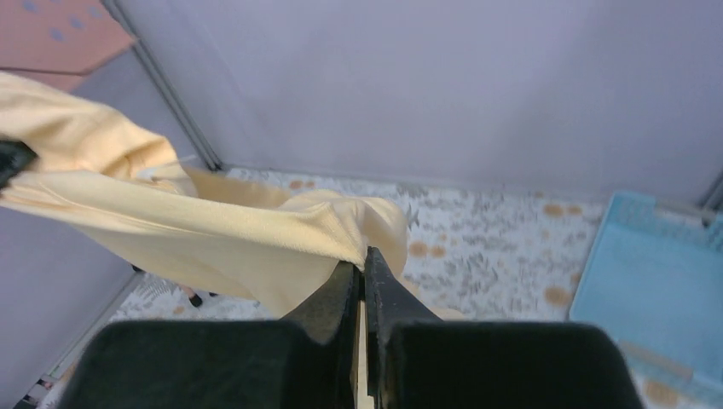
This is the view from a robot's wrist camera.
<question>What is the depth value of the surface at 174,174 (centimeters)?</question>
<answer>25.3 cm</answer>
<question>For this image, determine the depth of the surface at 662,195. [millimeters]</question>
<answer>711 mm</answer>
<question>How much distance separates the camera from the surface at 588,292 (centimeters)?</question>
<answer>62.2 cm</answer>
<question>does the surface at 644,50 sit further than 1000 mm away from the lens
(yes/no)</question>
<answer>no</answer>
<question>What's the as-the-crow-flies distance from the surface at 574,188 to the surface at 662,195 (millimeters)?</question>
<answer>155 mm</answer>
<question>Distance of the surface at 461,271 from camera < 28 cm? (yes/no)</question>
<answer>no</answer>
